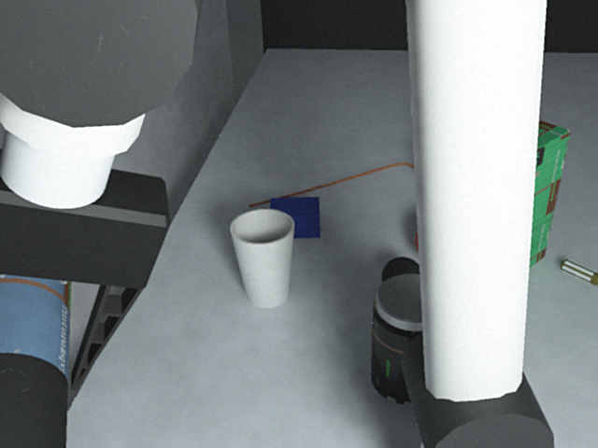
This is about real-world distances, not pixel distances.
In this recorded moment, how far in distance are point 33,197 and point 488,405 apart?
1.066 ft

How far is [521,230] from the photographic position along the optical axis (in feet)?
1.301

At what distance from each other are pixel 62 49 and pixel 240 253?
1.982 feet

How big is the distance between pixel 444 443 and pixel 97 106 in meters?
0.336

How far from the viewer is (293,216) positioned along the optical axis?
1013 mm

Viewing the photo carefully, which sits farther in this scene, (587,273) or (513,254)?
(587,273)

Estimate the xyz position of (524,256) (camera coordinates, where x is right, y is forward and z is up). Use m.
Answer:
(0.140, 0.413, -0.020)

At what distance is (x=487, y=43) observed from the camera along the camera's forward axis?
32.4cm

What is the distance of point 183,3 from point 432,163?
0.179m

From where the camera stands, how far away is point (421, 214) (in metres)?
0.409

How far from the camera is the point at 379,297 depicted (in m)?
0.715

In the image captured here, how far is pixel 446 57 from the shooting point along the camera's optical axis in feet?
1.097

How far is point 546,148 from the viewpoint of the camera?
836mm

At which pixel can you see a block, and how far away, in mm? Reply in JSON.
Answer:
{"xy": [301, 215], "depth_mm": 1014}

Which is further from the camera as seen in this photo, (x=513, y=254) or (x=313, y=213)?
(x=313, y=213)

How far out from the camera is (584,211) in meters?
1.072

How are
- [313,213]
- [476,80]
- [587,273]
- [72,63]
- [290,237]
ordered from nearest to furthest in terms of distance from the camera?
[72,63], [476,80], [290,237], [587,273], [313,213]

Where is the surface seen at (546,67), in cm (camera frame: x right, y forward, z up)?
(59.4, 160.0, 37.6)
